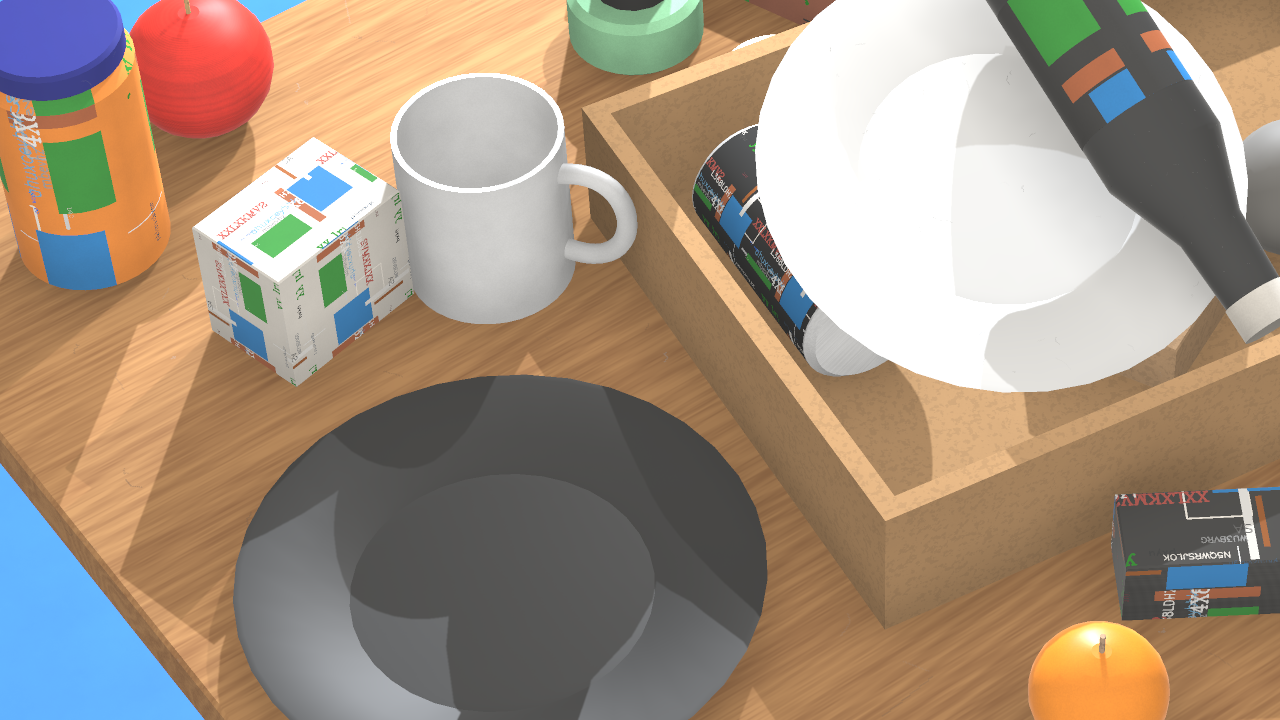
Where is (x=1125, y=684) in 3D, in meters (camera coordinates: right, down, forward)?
(0.205, 0.137, 1.480)

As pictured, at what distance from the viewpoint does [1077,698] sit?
148.1 centimetres

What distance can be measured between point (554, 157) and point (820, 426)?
20.3cm

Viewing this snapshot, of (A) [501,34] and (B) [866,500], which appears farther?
(A) [501,34]

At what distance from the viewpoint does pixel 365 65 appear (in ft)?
6.050

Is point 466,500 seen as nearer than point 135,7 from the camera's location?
Yes

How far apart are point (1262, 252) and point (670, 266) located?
27.7 cm

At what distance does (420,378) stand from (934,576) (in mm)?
283

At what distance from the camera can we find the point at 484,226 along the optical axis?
166.3cm

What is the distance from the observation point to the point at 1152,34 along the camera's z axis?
1.615 meters

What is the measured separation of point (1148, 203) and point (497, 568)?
1.119 ft

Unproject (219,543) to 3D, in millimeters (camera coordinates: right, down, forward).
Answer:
(-194, 85, 1625)

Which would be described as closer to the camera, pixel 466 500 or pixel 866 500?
pixel 866 500

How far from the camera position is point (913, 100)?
1666 millimetres

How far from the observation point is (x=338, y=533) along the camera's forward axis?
5.296ft

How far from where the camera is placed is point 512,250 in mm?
1678

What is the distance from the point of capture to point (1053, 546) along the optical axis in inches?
62.59
